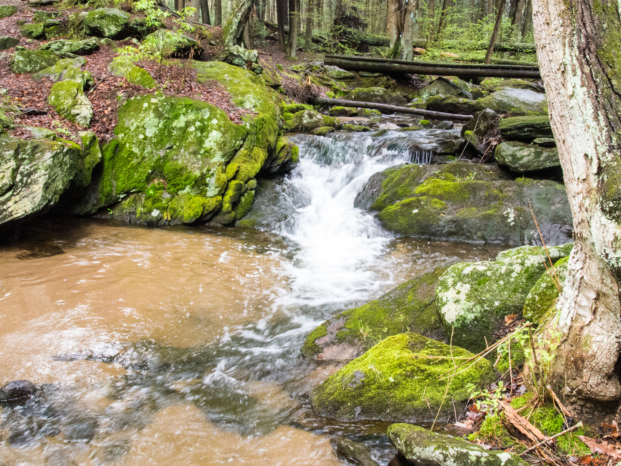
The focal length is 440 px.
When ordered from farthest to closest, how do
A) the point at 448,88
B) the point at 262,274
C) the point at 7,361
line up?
the point at 448,88
the point at 262,274
the point at 7,361

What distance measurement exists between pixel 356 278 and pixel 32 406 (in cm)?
461

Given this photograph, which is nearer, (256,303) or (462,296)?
(462,296)

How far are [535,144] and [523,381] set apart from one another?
740cm

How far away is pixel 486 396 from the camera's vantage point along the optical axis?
3.55 meters

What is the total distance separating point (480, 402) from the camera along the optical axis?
3.40m

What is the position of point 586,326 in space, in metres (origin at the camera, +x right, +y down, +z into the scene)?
(1.79, 0.61, 2.97)

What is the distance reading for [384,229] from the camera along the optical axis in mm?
9149

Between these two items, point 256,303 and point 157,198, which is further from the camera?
point 157,198

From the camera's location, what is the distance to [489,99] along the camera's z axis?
1278 centimetres

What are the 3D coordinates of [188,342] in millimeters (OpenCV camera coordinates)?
(-1400, 1250, 5096)

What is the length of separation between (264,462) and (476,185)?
24.2 feet

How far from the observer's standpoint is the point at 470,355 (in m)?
3.91

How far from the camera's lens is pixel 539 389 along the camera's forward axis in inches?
129

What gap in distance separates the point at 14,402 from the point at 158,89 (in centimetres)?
777

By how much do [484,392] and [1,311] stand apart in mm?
5235

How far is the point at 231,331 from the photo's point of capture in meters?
5.45

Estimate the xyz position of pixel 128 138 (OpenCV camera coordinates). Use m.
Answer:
(-3.82, -1.98, 9.11)

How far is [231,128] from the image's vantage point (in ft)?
31.8

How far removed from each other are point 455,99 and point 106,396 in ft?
47.4

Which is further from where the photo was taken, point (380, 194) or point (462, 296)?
point (380, 194)

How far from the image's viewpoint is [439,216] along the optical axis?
8.85 metres

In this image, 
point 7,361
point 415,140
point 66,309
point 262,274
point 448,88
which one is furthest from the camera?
point 448,88
